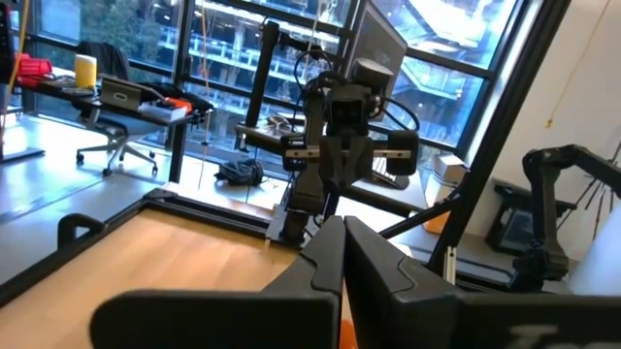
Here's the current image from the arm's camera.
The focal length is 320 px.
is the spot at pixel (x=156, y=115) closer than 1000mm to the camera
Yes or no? No
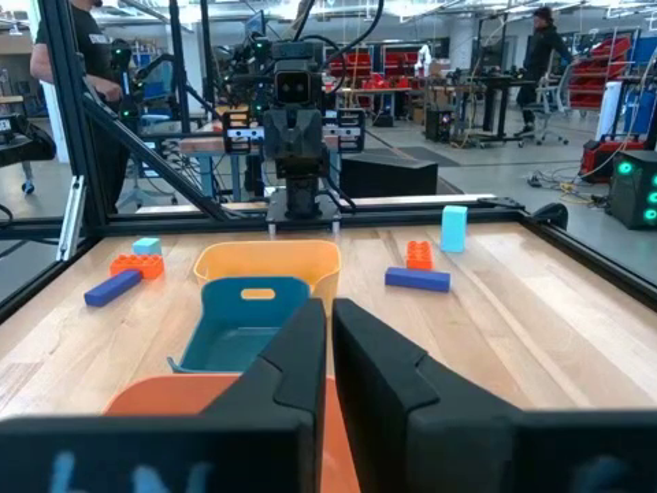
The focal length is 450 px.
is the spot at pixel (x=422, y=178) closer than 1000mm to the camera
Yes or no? No
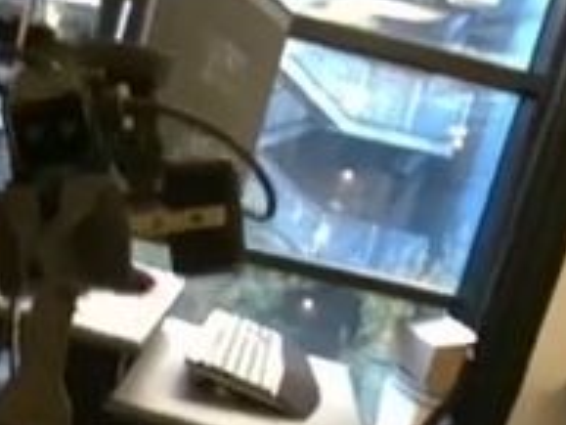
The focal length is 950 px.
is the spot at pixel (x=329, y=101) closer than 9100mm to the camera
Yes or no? Yes
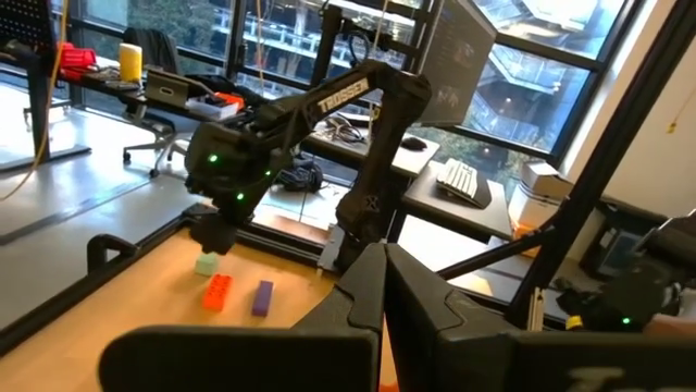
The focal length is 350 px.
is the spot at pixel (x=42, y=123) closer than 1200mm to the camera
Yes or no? No
